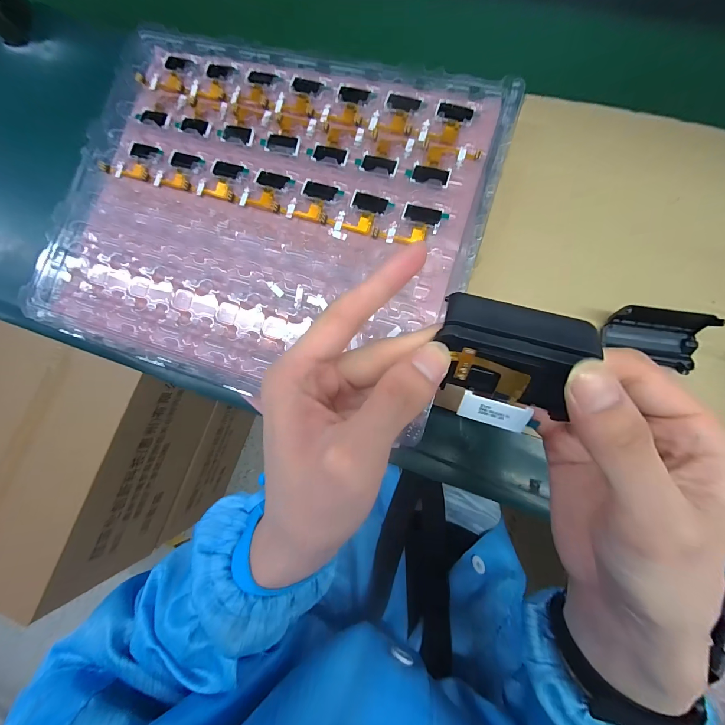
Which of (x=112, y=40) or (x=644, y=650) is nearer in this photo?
(x=644, y=650)

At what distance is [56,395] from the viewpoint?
575 millimetres

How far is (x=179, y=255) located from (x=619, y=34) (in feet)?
4.37

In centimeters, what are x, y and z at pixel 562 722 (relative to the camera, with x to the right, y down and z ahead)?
(11.8, 21.3, 19.4)

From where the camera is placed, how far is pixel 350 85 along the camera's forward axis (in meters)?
0.30

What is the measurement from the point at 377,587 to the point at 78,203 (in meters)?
0.49

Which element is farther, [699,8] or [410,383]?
[699,8]

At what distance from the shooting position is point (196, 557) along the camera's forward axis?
0.17 metres

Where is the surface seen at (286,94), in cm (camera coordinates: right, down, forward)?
(-7.0, -24.7, 30.2)

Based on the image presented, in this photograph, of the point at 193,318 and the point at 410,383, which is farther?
the point at 193,318

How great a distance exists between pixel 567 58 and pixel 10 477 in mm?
1692

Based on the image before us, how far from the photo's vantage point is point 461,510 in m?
0.45

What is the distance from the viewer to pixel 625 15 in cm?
87.2

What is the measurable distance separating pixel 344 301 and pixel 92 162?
34.9cm

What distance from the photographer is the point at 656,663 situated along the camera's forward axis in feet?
0.47

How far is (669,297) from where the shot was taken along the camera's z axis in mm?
294

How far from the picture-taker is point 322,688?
9.51 inches

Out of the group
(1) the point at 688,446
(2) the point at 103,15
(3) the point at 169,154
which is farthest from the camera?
(2) the point at 103,15

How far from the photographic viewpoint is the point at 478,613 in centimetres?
37.7

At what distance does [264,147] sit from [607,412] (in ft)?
1.08

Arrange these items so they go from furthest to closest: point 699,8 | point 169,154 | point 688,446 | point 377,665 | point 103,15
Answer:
point 699,8 → point 103,15 → point 169,154 → point 377,665 → point 688,446

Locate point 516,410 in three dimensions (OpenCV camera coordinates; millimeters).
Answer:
(72, 22, 153)

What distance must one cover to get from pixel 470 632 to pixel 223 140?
1.844 ft
